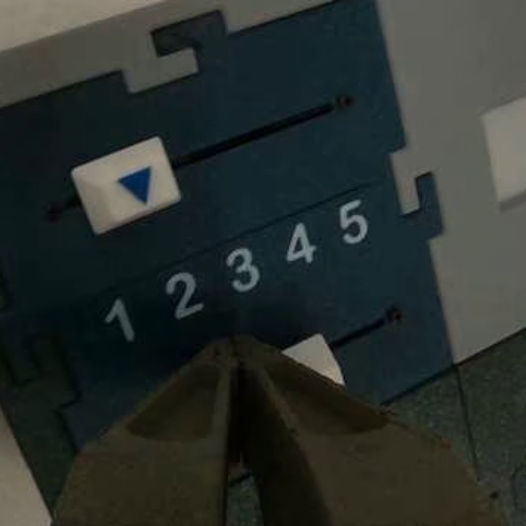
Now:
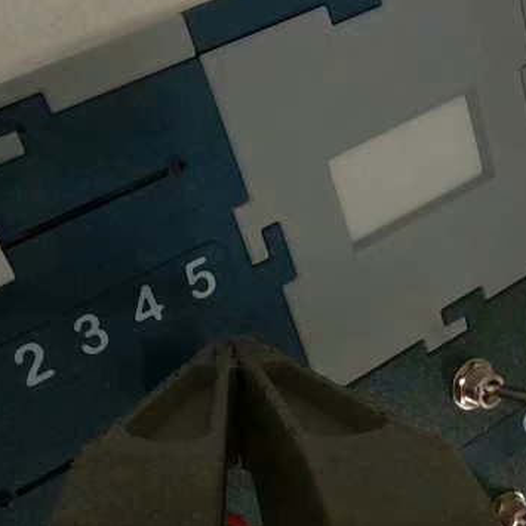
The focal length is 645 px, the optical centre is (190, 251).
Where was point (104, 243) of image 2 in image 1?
[264, 175]
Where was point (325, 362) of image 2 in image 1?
[462, 325]
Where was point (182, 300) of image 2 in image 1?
[334, 243]
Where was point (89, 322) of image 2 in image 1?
[242, 256]
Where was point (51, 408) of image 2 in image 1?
[195, 343]
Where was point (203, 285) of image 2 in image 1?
[355, 230]
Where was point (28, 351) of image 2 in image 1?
[180, 282]
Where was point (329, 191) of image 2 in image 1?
[483, 146]
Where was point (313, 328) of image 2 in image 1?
[454, 287]
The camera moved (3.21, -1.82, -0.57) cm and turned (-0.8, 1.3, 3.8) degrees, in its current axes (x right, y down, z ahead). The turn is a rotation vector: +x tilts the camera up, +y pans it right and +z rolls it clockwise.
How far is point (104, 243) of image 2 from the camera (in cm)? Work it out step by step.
Match in image 1: (264, 175)
Lens distortion: small
Without the rotation = (264, 175) rotated by (0.8, -1.3, -3.8) degrees = (244, 162)
Parallax in x = 244 - 104 = 140 px
Pixels from centre = 244 - 190 = 54 px
Depth = (focal length · move right - pixels from centre · move ahead) / parallax = (645 · 3.21 - 54 · (-0.57)) / 140 = (2070.45 - (-30.78)) / 140 = 2101.23 / 140 = 15.0 cm
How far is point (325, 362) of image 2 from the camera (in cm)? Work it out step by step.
Match in image 1: (462, 325)
Lens distortion: small
Without the rotation = (462, 325) rotated by (0.8, -1.3, -3.8) degrees = (449, 298)
Parallax in x = 449 - 325 = 124 px
Pixels from centre = 449 - 190 = 259 px
Depth = (focal length · move right - pixels from centre · move ahead) / parallax = (645 · 3.21 - 259 · (-0.57)) / 124 = (2070.45 - (-147.63)) / 124 = 2218.08 / 124 = 17.9 cm
